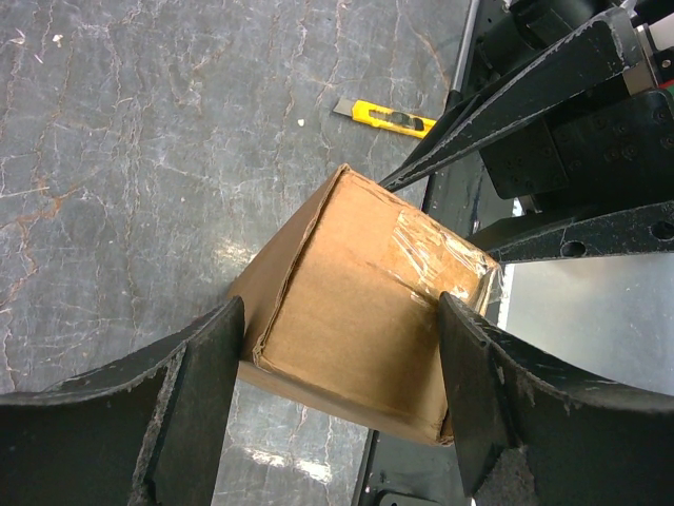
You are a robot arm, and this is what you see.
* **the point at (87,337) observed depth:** 11.5 inches
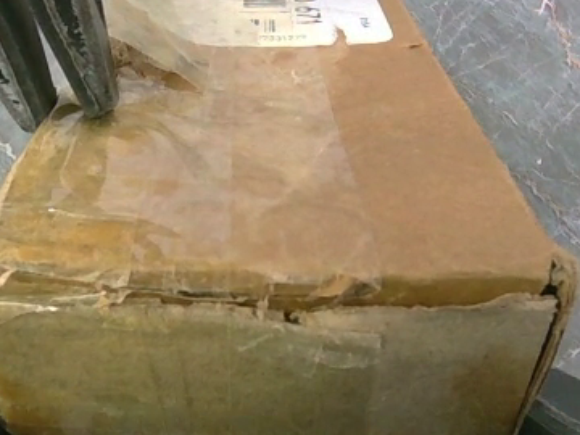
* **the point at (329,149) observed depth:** 3.8 inches
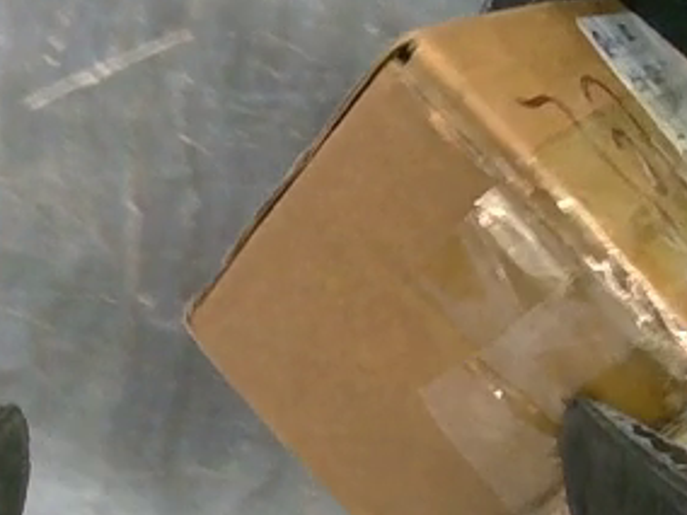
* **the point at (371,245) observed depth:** 6.2 inches
